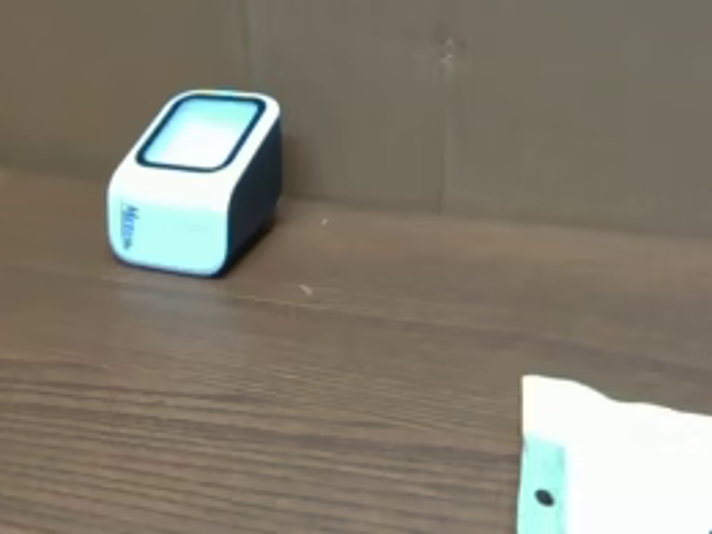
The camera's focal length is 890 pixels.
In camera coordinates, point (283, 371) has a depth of 464 millimeters.
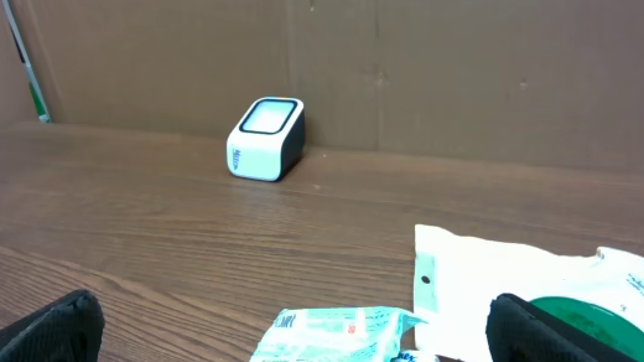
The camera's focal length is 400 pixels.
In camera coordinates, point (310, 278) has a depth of 383 millimeters.
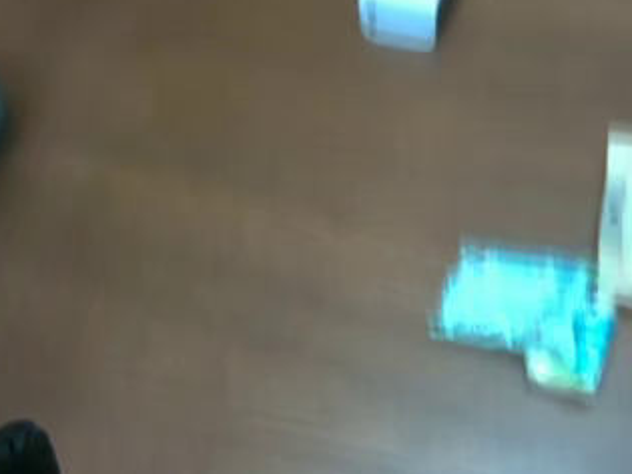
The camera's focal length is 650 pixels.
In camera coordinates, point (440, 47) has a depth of 687 millimeters.
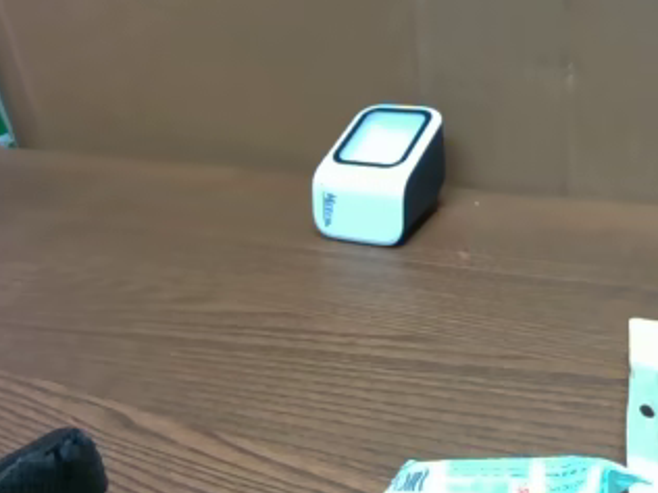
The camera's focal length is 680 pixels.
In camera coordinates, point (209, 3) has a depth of 750 millimeters.
